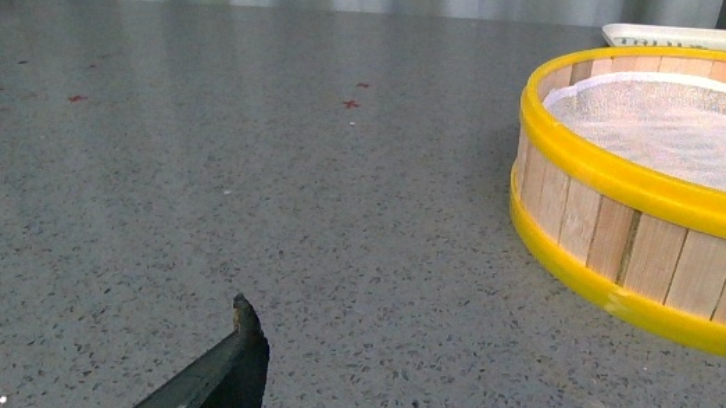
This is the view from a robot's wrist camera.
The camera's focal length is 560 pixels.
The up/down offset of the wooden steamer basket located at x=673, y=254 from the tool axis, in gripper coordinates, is 0.044 m down.
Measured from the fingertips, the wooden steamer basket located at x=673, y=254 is 0.131 m away.
